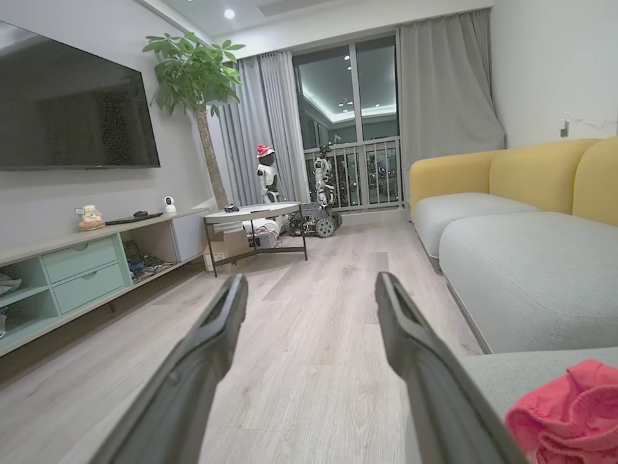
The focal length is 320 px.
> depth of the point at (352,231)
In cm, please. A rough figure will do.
341 cm
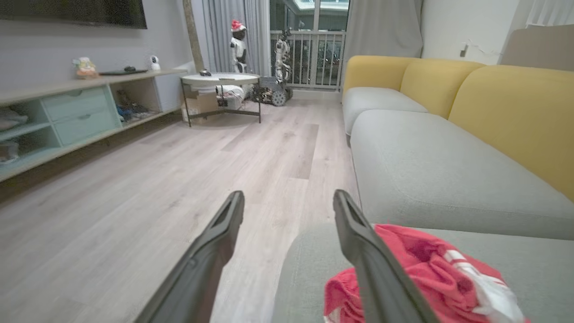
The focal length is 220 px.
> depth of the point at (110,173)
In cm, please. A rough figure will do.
141 cm
